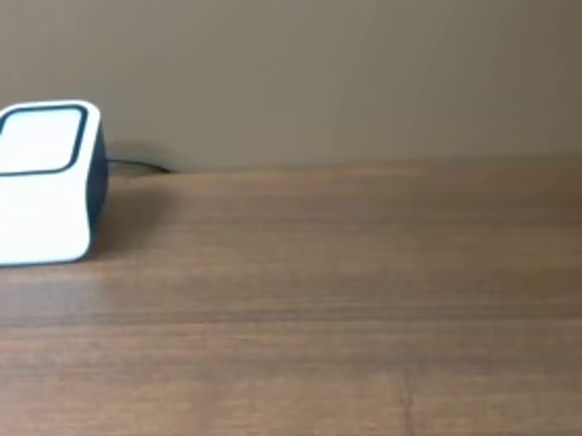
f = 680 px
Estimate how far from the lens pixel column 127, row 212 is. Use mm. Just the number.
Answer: 578
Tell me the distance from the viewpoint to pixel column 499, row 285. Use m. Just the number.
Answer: 0.457
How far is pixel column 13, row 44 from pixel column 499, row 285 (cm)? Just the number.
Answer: 45.0
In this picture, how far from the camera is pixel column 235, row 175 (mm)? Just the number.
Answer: 634
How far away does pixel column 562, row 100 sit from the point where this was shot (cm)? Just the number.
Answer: 62.2
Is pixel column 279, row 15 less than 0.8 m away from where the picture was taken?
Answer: Yes
